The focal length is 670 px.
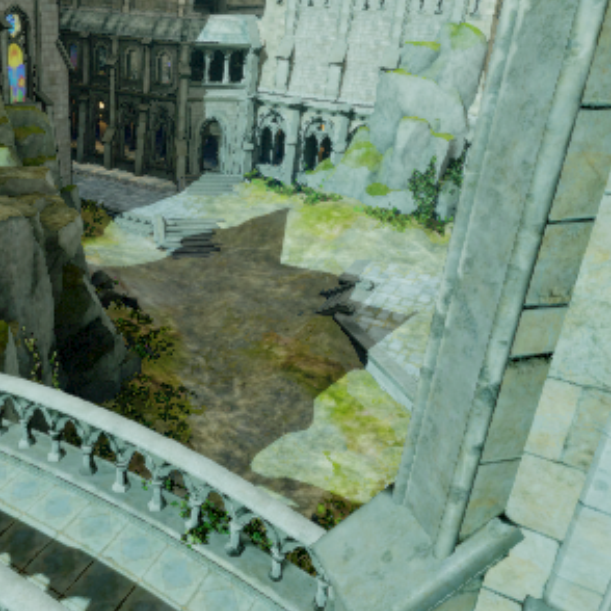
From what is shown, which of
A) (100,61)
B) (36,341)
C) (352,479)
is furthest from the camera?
(100,61)

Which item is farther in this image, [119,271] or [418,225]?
[418,225]

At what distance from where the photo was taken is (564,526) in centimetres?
390

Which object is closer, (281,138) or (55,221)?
(55,221)

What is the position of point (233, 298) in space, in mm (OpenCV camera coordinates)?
(-3590, -422, 31938)

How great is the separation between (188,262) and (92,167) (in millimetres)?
15029

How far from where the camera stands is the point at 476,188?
3.43 metres

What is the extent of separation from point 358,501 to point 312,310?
12.1 metres

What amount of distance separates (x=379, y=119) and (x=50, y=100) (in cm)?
1958

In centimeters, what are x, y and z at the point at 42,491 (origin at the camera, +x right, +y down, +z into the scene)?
(-432, 305, 1052)

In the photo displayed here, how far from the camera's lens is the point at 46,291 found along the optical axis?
1885cm

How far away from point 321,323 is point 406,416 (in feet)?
20.6

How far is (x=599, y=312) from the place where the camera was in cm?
342

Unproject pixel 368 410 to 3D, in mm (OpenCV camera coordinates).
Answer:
(2013, 3647, 25160)

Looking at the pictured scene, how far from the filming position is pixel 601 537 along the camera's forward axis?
3822mm

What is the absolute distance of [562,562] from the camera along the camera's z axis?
13.0ft

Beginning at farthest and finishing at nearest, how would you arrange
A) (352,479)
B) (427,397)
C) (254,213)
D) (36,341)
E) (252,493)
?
(254,213), (352,479), (36,341), (252,493), (427,397)

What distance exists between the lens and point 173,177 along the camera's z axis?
1712 inches

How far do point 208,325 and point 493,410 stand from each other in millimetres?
27314

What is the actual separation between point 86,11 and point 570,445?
47033 millimetres

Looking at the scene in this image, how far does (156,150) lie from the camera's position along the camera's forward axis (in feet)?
159

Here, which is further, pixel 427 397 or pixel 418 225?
pixel 418 225

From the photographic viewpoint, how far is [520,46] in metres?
3.09
